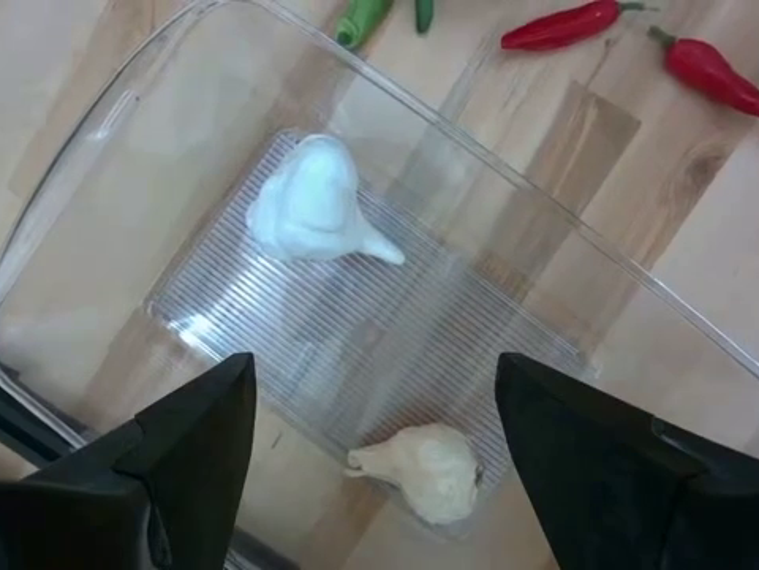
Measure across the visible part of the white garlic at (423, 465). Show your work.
Actual span ≈ 4.7 cm
Edge pixels: (384, 442), (477, 496)
Span in the image = sqrt((477 - 384)^2 + (496 - 442)^2) = 108 px
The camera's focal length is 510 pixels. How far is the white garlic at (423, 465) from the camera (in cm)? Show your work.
Distance = focal length * actual span / span in the image = 510 * 4.7 / 108 = 22.2 cm
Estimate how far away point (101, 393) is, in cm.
27.6
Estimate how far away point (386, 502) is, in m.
0.27
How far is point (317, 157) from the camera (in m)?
0.21
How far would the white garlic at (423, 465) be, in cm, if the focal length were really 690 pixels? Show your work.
Distance = focal length * actual span / span in the image = 690 * 4.7 / 108 = 30.0 cm
